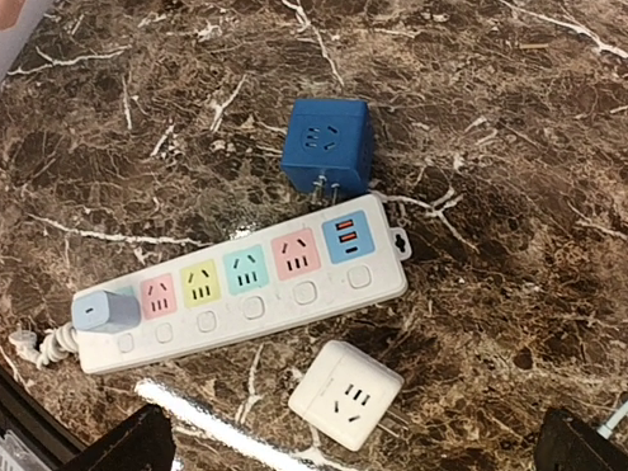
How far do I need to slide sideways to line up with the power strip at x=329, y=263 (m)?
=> 0.020 meters left.
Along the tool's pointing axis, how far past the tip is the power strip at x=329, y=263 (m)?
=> 0.211 meters.
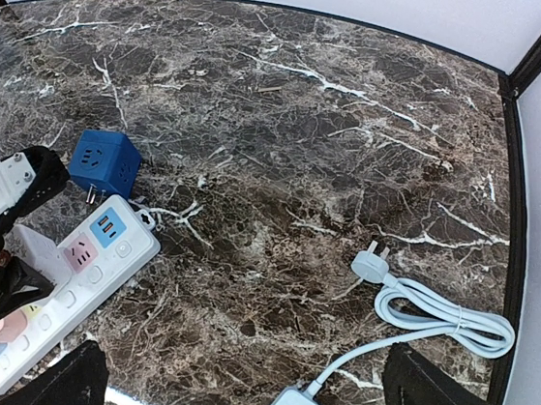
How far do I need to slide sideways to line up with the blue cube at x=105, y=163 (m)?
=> 0.148 meters left.
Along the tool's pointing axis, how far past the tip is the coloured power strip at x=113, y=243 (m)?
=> 0.210 meters.
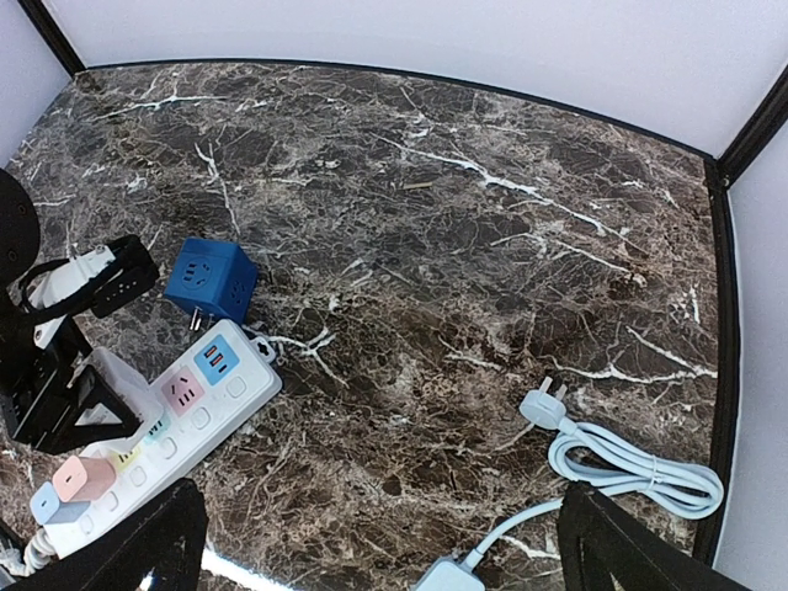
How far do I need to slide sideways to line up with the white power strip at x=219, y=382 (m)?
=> 0.138 meters left.
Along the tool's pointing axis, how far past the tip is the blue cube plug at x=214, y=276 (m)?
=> 0.249 meters.
